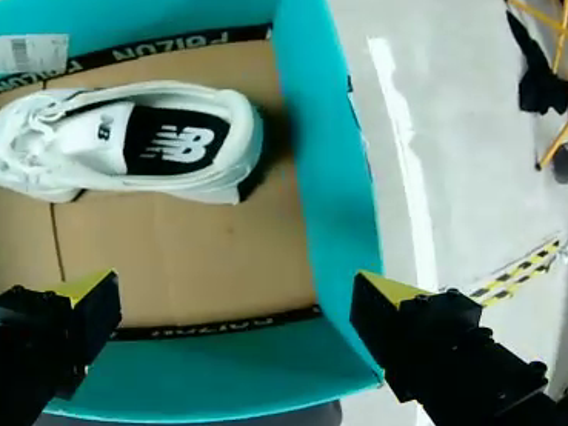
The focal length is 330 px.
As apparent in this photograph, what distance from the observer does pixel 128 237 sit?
11.19 inches

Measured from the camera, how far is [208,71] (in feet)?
0.943

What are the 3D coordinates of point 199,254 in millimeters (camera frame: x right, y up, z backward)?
(-78, -40, -296)

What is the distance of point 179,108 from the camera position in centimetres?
24.6

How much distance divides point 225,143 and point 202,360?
163 millimetres

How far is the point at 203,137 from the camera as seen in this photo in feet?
0.815

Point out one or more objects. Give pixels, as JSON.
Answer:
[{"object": "shoe", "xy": [125, 145]}]

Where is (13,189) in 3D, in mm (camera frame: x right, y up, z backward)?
(-283, 12, -257)

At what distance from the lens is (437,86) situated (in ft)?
3.795

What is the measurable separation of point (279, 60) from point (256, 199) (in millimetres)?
133

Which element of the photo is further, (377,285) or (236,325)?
(236,325)

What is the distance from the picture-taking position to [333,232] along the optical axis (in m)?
0.232

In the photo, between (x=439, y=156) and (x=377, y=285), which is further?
(x=439, y=156)

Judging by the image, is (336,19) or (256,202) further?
(336,19)

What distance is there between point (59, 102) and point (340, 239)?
0.738ft

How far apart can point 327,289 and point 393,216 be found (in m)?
0.945

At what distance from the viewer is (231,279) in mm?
301

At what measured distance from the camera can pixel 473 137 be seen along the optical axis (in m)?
1.197
